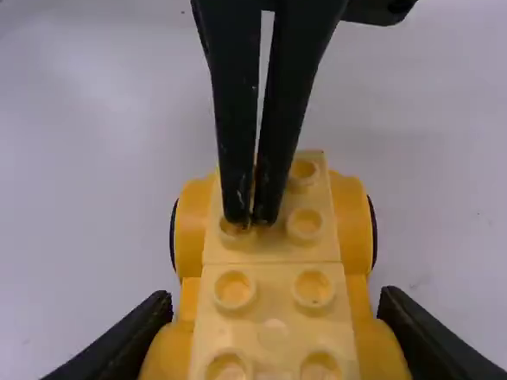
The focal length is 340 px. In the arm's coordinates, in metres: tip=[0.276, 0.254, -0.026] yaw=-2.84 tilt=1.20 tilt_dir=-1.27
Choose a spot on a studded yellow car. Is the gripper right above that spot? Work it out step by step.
Studded yellow car: at (272, 268)
Where the gripper would land: (279, 308)
Offset right in the picture ≈ -0.001 m
Offset up in the picture ≈ -0.004 m
Picture right, in the arm's axes = (cos(yaw), sin(yaw)) = (cos(-2.84), sin(-2.84)) = (-0.955, -0.297)
Picture up, in the arm's axes = (-sin(yaw), cos(yaw)) = (0.297, -0.955)
Move = offset right · picture right + offset up · picture up = -0.001 · (-0.955, -0.297) + (-0.004) · (0.297, -0.955) = (0.000, 0.004) m
New position = tip + move = (0.276, 0.254) + (0.000, 0.004) = (0.276, 0.258) m
Length of the move = √(0.000² + 0.004²) = 0.004 m
Lined up (within 0.02 m)? 0.004 < 0.02, so yes
